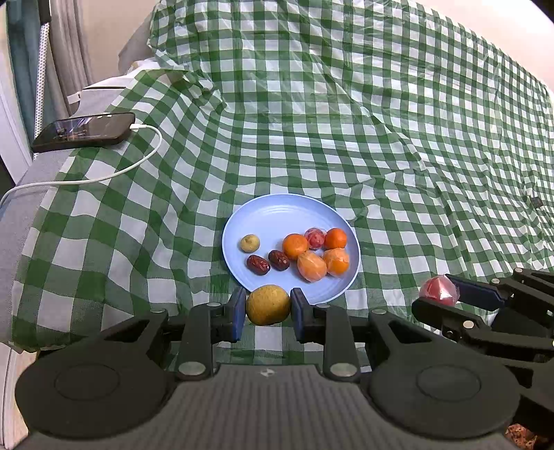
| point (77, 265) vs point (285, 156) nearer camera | point (77, 265) |
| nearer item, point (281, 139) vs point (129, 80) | point (129, 80) |
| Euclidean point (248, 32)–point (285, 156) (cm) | 35.4 |
